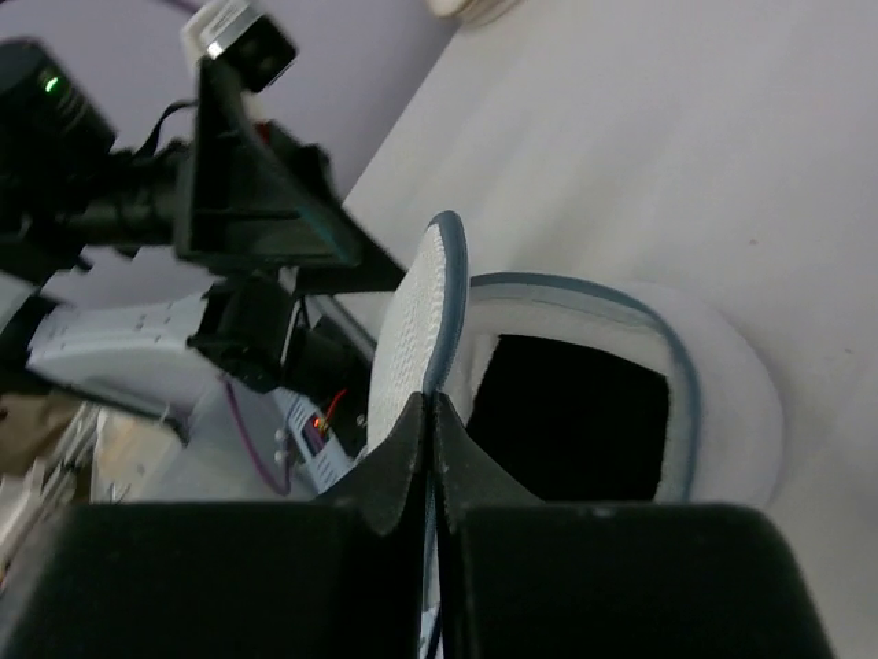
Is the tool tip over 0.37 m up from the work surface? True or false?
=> false
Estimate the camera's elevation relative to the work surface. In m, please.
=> 0.291 m
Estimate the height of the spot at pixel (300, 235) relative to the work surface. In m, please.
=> 0.199 m
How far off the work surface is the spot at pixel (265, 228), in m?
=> 0.210 m
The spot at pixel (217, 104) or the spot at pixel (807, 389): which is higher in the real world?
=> the spot at pixel (217, 104)
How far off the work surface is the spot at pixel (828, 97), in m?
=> 0.000 m
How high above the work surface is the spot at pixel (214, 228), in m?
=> 0.227 m
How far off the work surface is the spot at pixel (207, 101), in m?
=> 0.255 m
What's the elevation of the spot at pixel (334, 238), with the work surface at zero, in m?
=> 0.190 m
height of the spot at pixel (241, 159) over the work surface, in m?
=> 0.231 m
